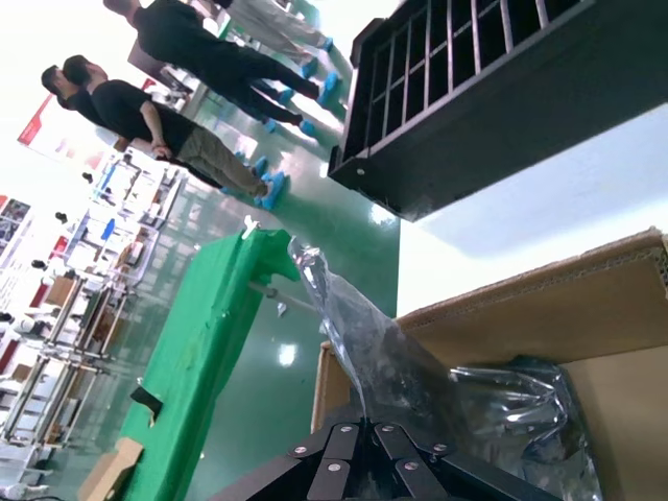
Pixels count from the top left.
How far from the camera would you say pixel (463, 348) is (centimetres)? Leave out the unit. 37.0
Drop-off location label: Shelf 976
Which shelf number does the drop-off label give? Shelf 976
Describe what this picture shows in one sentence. A gripper holds clear plastic over an open cardboard box in a workshop-like room, with a black slotted container nearby and people standing on a shiny green floor in the background.
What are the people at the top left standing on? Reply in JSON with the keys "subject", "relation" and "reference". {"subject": "people", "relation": "on", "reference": "floor"}
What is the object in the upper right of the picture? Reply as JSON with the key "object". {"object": "black container with slotted dividers"}
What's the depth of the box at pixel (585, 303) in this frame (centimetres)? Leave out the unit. 28.1
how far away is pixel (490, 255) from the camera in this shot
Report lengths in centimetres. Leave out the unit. 51.0
